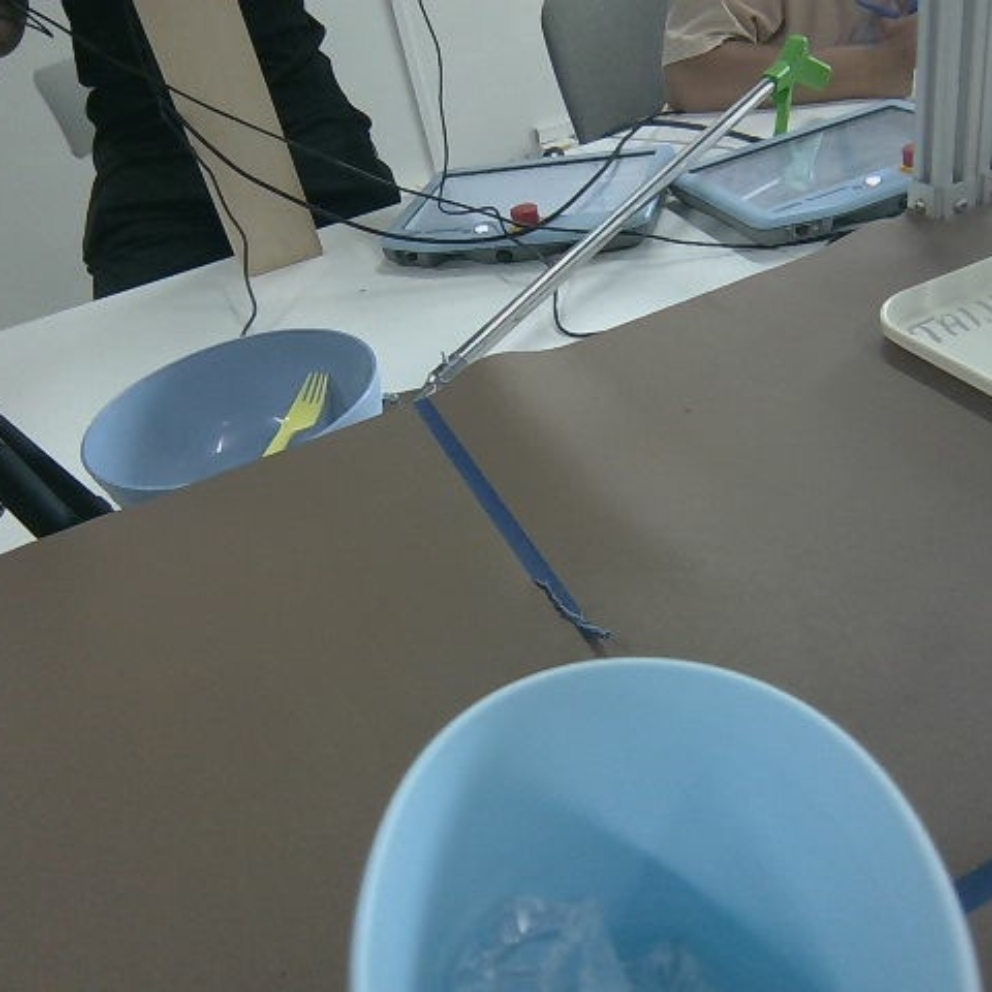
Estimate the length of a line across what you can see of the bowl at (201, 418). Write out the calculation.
Actual span ≈ 19.3 cm
Opposite edges: (84, 459), (372, 351)
Span in pixels = √((372 − 84)² + (459 − 351)²) = 308 px
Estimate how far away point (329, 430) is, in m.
0.56
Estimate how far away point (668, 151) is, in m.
1.06
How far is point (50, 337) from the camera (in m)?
1.02
